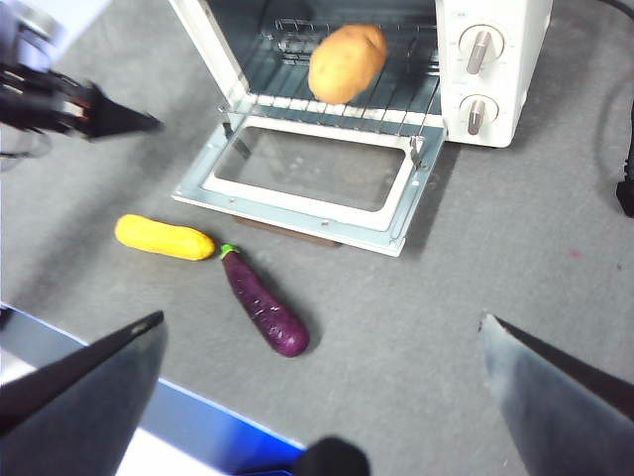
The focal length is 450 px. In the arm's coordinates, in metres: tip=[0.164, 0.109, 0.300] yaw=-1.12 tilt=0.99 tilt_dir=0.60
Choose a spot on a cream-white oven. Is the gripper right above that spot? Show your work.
Cream-white oven: pixel (510, 99)
Where the gripper would land: (396, 465)
Error right in the image ≈ 0.137 m
Error up in the image ≈ 0.288 m
Image right, in the arm's axes = (cos(yaw), sin(yaw)) = (cos(-1.12), sin(-1.12)) = (0.436, -0.900)
Image up, in the arm's axes = (-sin(yaw), cos(yaw)) = (0.900, 0.436)
Move = error right × image right + error up × image up = 0.137 × (0.436, -0.900) + 0.288 × (0.900, 0.436) = (0.319, 0.002) m
Goal = tip + move = (0.164, 0.109) + (0.319, 0.002) = (0.483, 0.111) m
Distance to move = √(0.319² + 0.002²) = 0.319 m
Lined up (within 0.02 m)? 0.319 ≥ 0.02, so no
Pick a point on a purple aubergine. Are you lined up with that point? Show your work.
Purple aubergine: pixel (263, 303)
Where the gripper would land: (396, 465)
Error right in the image ≈ -0.116 m
Error up in the image ≈ 0.139 m
Image right, in the arm's axes = (cos(yaw), sin(yaw)) = (cos(-1.12), sin(-1.12)) = (0.436, -0.900)
Image up, in the arm's axes = (-sin(yaw), cos(yaw)) = (0.900, 0.436)
Move = error right × image right + error up × image up = -0.116 × (0.436, -0.900) + 0.139 × (0.900, 0.436) = (0.075, 0.165) m
Goal = tip + move = (0.164, 0.109) + (0.075, 0.165) = (0.239, 0.274) m
Distance to move = √(0.075² + 0.165²) = 0.181 m
Lined up (within 0.02 m)? 0.181 ≥ 0.02, so no
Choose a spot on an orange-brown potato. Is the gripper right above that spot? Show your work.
Orange-brown potato: pixel (347, 63)
Where the gripper would land: (396, 465)
Error right in the image ≈ -0.010 m
Error up in the image ≈ 0.334 m
Image right, in the arm's axes = (cos(yaw), sin(yaw)) = (cos(-1.12), sin(-1.12)) = (0.436, -0.900)
Image up, in the arm's axes = (-sin(yaw), cos(yaw)) = (0.900, 0.436)
Move = error right × image right + error up × image up = -0.010 × (0.436, -0.900) + 0.334 × (0.900, 0.436) = (0.296, 0.155) m
Goal = tip + move = (0.164, 0.109) + (0.296, 0.155) = (0.460, 0.264) m
Distance to move = √(0.296² + 0.155²) = 0.334 m
Lined up (within 0.02 m)? 0.334 ≥ 0.02, so no
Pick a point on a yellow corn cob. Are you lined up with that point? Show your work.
Yellow corn cob: pixel (163, 239)
Where the gripper would land: (396, 465)
Error right in the image ≈ -0.249 m
Error up in the image ≈ 0.237 m
Image right, in the arm's axes = (cos(yaw), sin(yaw)) = (cos(-1.12), sin(-1.12)) = (0.436, -0.900)
Image up, in the arm's axes = (-sin(yaw), cos(yaw)) = (0.900, 0.436)
Move = error right × image right + error up × image up = -0.249 × (0.436, -0.900) + 0.237 × (0.900, 0.436) = (0.105, 0.327) m
Goal = tip + move = (0.164, 0.109) + (0.105, 0.327) = (0.269, 0.436) m
Distance to move = √(0.105² + 0.327²) = 0.343 m
Lined up (within 0.02 m)? 0.343 ≥ 0.02, so no
